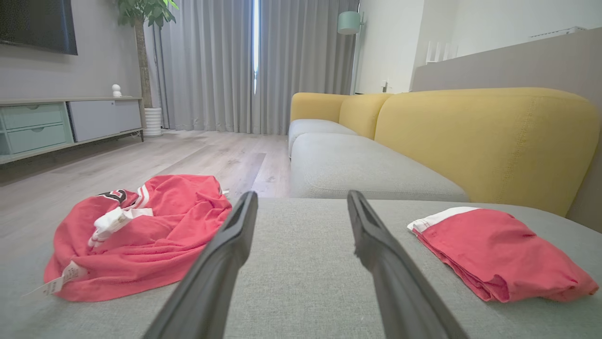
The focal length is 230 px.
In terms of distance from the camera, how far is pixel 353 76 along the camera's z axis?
3.489m

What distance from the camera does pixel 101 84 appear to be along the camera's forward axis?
2384mm

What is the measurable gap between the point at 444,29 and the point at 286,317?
88.57 inches

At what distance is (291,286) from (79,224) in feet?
0.985

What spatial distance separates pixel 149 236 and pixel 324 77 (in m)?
3.708

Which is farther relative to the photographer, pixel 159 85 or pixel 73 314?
pixel 159 85

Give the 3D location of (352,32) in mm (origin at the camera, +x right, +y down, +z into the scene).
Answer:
(680, -1939, 2982)

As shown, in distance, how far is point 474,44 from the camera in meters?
1.511

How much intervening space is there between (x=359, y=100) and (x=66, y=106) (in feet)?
7.858

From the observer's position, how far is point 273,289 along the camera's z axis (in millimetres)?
257

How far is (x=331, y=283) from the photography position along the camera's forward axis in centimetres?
26.9

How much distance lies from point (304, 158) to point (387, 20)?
2204mm

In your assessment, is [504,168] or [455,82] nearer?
[504,168]

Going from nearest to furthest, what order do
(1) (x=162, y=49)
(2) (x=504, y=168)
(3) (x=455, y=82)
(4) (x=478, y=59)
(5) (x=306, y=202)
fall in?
(5) (x=306, y=202)
(2) (x=504, y=168)
(4) (x=478, y=59)
(3) (x=455, y=82)
(1) (x=162, y=49)

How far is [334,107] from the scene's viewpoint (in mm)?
2814

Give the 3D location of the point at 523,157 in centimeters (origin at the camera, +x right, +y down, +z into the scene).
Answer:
(65.7, -6.4, 65.5)

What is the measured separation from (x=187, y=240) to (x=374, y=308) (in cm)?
25.9

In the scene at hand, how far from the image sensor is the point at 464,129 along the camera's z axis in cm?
83.8

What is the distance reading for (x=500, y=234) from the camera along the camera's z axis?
0.303 meters

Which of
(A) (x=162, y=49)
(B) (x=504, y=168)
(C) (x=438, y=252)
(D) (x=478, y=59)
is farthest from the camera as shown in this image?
(A) (x=162, y=49)

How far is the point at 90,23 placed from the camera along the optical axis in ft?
7.087

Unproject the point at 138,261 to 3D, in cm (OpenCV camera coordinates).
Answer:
(-18.5, 9.3, 25.6)

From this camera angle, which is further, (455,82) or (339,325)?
(455,82)
